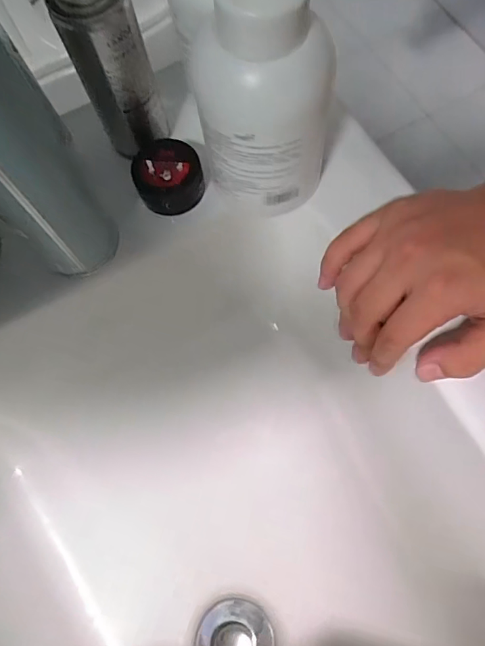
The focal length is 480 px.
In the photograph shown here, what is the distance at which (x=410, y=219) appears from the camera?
28.6cm

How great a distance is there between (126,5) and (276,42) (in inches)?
4.22

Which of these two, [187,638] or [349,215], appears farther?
[187,638]

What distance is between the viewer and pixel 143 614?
394mm

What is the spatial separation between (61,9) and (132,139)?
0.308 feet

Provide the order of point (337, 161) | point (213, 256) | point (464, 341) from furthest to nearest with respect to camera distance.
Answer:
point (213, 256) > point (337, 161) > point (464, 341)

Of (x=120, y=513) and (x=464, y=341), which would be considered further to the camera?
(x=120, y=513)

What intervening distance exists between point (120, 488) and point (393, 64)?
1.418 metres

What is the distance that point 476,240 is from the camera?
0.275 metres

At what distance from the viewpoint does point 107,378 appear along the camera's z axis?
41.1 centimetres

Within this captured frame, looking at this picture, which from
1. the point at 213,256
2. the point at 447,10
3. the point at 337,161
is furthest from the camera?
the point at 447,10

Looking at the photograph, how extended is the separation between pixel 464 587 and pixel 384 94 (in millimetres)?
1383

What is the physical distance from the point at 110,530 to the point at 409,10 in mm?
1525

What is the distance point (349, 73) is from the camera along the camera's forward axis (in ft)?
4.424

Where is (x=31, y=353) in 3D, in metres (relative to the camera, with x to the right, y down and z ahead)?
(-0.165, 0.023, 0.388)

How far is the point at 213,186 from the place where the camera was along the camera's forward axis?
1.110 feet

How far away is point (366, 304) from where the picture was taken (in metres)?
0.303

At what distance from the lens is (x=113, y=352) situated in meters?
0.408

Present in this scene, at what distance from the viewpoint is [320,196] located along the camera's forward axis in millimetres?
338

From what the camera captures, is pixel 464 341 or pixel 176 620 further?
pixel 176 620

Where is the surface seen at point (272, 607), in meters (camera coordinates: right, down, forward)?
(0.024, 0.223, 0.396)

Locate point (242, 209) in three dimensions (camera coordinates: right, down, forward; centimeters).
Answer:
(0.0, -8.2, 34.2)

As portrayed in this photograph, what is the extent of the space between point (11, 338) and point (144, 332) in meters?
0.099
